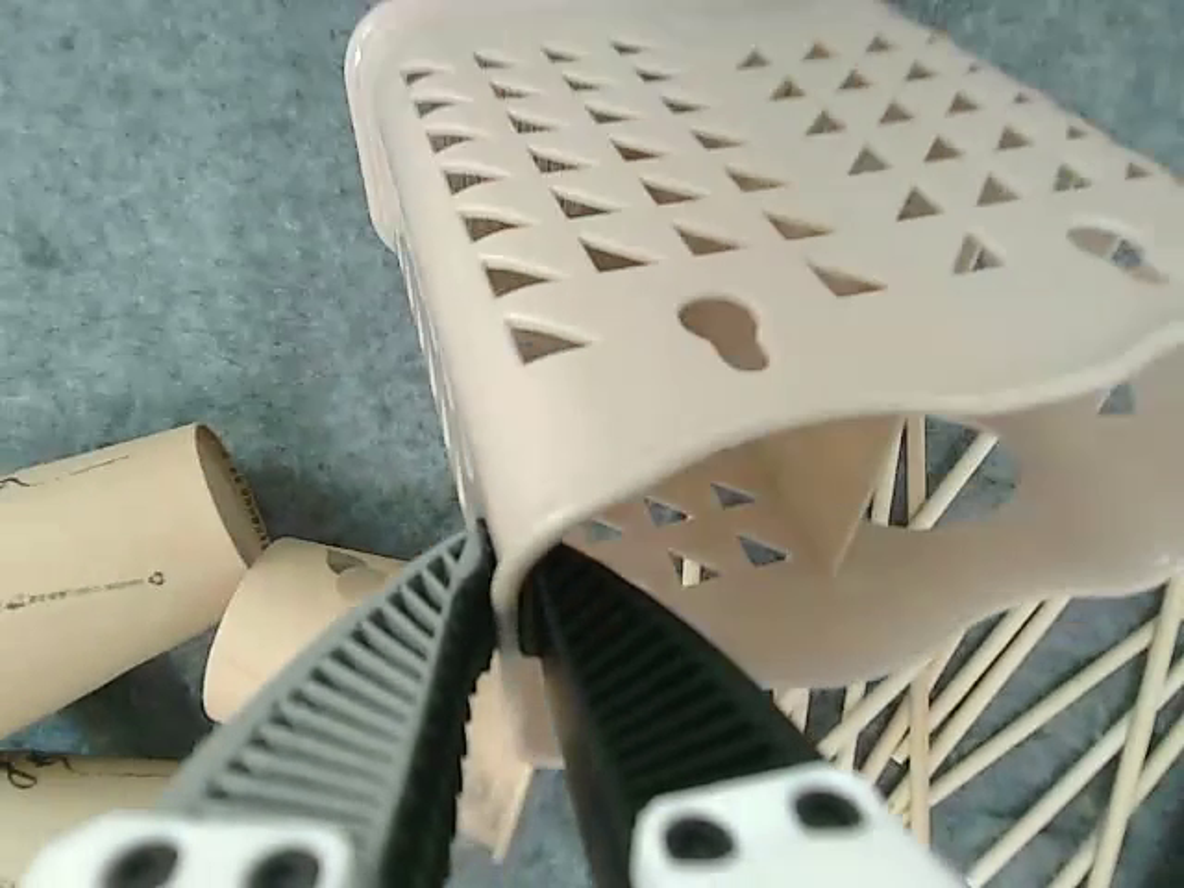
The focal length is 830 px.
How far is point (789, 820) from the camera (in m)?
0.07
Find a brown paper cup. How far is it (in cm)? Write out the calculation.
Position in the image: (130, 541)
Opposite edges: (47, 464), (147, 658)
Size in pixels = sqrt((147 - 47)**2 + (658 - 464)**2) = 218 px
Physical size ~ 5.5 cm
Depth = focal length * physical size / size in pixels = 830 * 5.5 / 218 = 20.9 cm
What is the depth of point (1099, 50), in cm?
27.9
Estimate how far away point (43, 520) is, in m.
0.20
